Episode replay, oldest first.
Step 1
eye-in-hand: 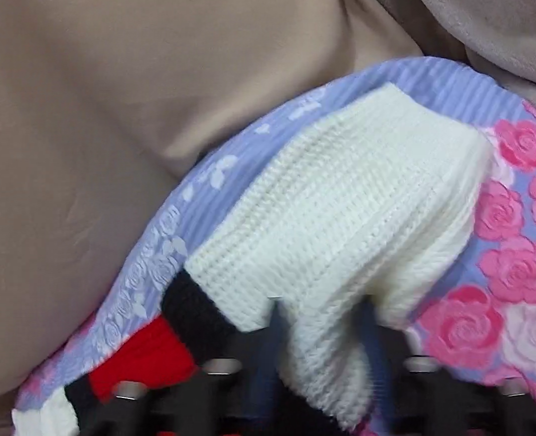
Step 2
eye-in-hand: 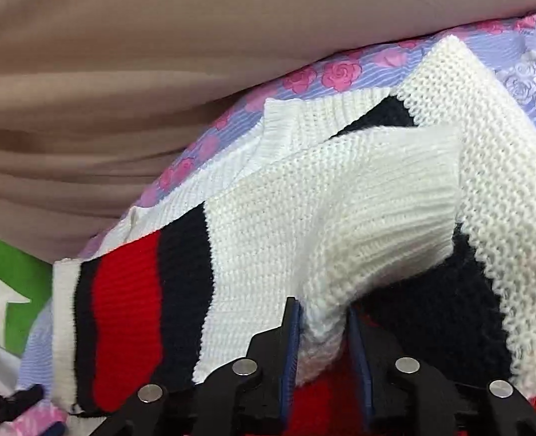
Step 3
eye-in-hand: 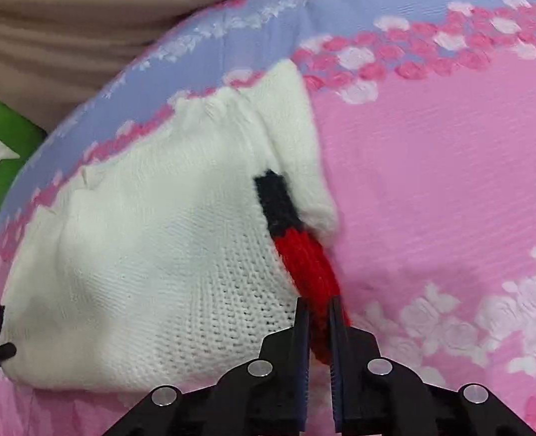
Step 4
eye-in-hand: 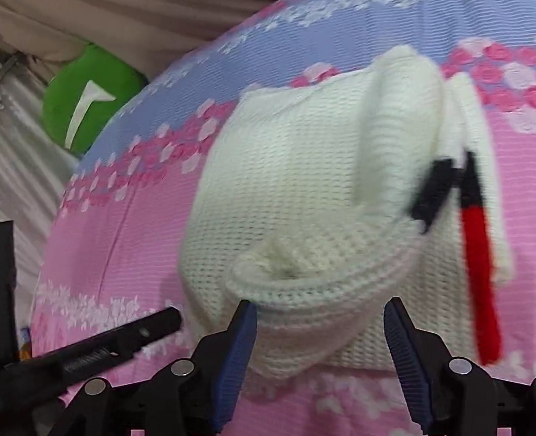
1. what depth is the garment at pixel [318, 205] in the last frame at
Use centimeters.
About 19.6 centimeters
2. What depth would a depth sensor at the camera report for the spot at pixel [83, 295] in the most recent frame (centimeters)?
About 45.5 centimeters
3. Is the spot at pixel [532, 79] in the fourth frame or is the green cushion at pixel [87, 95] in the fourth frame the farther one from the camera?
The green cushion at pixel [87, 95] in the fourth frame
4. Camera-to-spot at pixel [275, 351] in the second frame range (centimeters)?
About 8.9 centimeters
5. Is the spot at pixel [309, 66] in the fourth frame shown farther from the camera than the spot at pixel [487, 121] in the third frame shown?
Yes
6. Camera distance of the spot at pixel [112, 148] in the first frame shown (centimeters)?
About 24.2 centimeters
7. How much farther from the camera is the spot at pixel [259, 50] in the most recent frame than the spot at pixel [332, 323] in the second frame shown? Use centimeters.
30.4 centimeters
